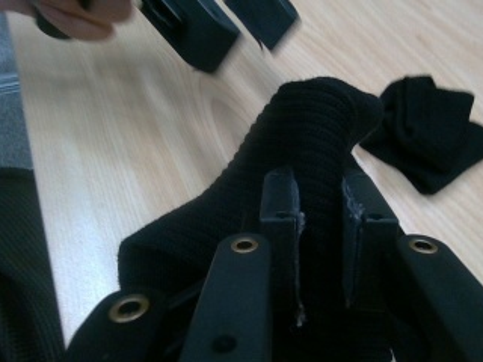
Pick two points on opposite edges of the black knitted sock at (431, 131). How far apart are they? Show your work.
Real span ≈ 8.1 cm
Endpoints: (382, 93), (471, 163)
Span in pixels = √((471 - 382)² + (163 - 93)²) = 113 px
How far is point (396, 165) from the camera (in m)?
0.230
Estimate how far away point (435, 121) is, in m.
0.225
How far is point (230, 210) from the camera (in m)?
0.096
